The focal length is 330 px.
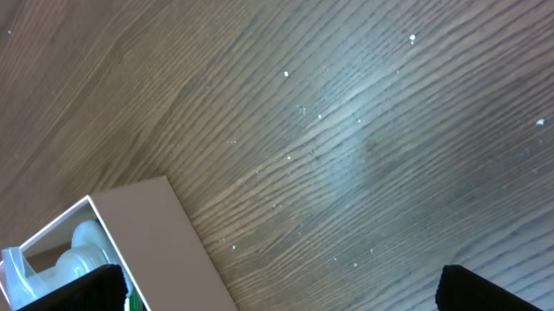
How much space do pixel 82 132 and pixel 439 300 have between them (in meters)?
0.45

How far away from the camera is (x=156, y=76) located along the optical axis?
0.37 meters

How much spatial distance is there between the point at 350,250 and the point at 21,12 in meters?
0.52

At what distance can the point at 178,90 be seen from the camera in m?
0.36

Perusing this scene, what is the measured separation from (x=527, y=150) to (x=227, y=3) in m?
0.30

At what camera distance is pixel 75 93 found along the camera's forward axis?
0.42 m

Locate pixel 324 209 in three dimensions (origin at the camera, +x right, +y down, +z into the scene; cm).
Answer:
(4.6, 5.3, 32.0)

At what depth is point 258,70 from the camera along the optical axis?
329mm

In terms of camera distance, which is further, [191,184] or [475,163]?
[191,184]

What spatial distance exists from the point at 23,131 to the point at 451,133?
54.5 cm

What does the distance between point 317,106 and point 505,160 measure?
16.2 cm

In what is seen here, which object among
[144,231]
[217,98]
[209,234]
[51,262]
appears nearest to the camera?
[144,231]

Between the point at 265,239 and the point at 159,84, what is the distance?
21.0 cm

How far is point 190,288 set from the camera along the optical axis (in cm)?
32.9

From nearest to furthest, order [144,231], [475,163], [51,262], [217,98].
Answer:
[475,163] → [144,231] → [217,98] → [51,262]

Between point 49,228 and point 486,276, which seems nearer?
point 486,276

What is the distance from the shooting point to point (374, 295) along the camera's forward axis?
31.1cm

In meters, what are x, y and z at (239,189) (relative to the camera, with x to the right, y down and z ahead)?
(-0.040, 0.037, 0.351)

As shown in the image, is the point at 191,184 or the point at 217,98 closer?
the point at 217,98

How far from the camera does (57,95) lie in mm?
436

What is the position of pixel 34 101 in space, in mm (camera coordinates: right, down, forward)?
(-335, -74, 453)

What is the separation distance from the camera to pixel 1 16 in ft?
1.50

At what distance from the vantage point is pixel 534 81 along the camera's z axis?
9.84 inches
